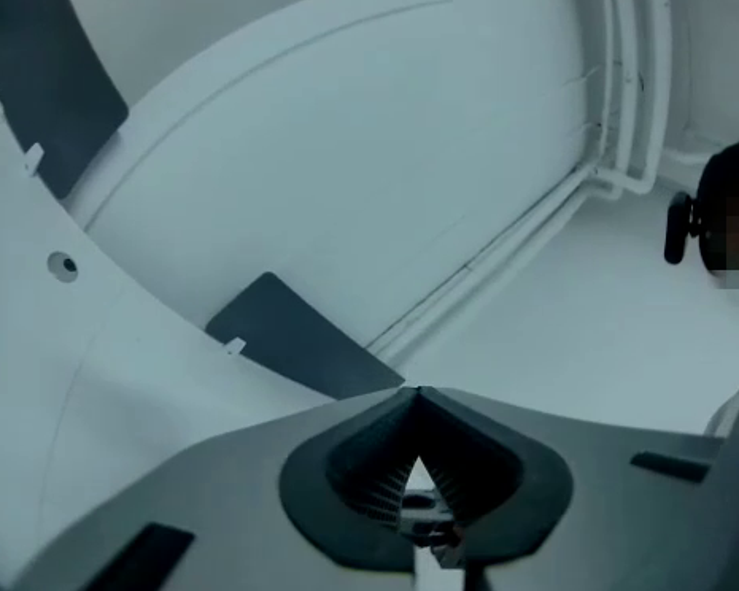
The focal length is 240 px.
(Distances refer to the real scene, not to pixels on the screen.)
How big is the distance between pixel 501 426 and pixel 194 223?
0.66 metres

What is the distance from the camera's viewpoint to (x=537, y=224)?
111.2 centimetres

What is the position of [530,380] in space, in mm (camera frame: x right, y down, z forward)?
(757, 432, 973)

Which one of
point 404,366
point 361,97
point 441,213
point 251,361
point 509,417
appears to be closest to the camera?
point 509,417

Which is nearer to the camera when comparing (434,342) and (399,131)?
(399,131)

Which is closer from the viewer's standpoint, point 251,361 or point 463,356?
point 251,361

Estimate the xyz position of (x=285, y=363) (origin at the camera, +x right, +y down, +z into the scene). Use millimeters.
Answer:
(-251, 199, 703)

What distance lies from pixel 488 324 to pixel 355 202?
967mm

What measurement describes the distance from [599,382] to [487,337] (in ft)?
2.04

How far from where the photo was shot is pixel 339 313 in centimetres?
85.2

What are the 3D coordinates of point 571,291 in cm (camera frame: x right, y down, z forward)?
(112.3, -0.3, 105.7)

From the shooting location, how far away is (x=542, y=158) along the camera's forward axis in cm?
93.8

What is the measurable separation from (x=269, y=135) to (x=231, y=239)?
262mm

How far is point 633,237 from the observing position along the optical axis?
3.185ft

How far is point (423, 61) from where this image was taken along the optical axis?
0.49 meters

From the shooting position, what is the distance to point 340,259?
29.20 inches

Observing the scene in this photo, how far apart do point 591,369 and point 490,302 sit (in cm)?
64.7

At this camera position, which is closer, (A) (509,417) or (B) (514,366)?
(A) (509,417)

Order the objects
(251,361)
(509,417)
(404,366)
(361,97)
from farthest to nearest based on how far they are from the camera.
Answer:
(404,366), (251,361), (361,97), (509,417)

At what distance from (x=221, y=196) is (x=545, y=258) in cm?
159.4

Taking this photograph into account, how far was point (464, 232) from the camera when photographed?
0.95 meters

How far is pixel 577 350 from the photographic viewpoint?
919 millimetres

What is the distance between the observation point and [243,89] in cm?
39.3
